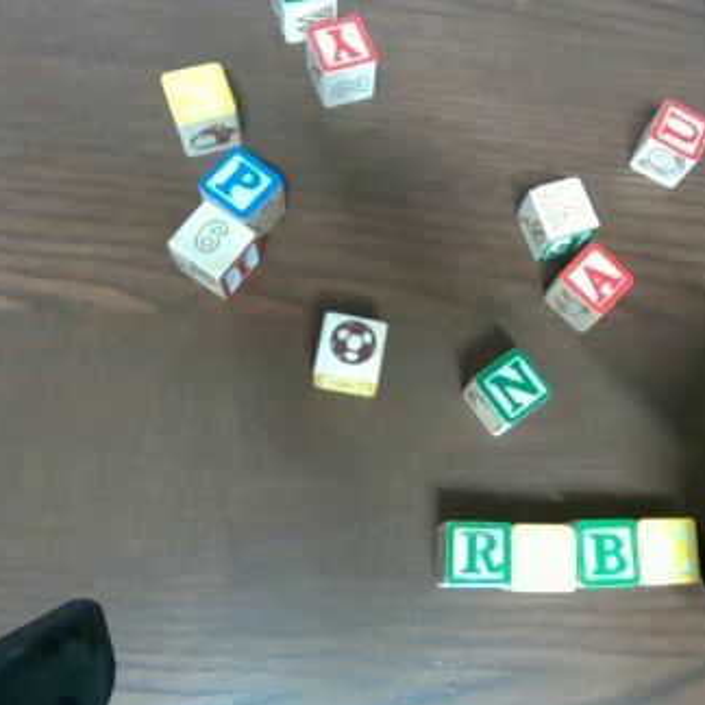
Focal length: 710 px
Question: What's the lateral misalignment of the blue-bordered cube at (x=240, y=186) relative to the jaws?
Answer: 99mm left

Question: From the wrist cam's point of view, where is the pale block at (x=342, y=57) relative to the gripper's aim, horizontally and vertically?
Answer: 54mm left / 67mm up

Question: In the wrist cam, what up/down offset separates the end effector's pointing axis from the blue-bordered cube at (x=240, y=186)?
Answer: 12mm up

Question: Tell me how much farther the gripper must advance to line up with the pale block at (x=342, y=57).
Answer: 334mm

Question: How far should the end effector advance along its axis to be level with the blue-bordered cube at (x=240, y=186)?
Answer: 277mm

